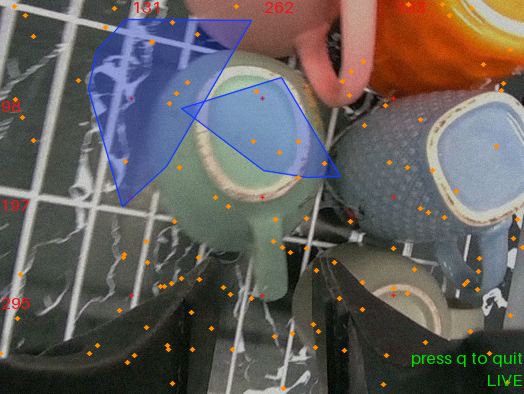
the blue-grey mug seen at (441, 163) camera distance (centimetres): 15
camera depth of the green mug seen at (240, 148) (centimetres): 16
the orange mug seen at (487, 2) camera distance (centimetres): 15
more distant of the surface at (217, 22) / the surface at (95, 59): surface at (95, 59)
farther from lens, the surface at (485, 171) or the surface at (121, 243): surface at (121, 243)
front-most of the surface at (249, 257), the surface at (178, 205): surface at (178, 205)
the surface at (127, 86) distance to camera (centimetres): 26
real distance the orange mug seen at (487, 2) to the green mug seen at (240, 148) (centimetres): 10
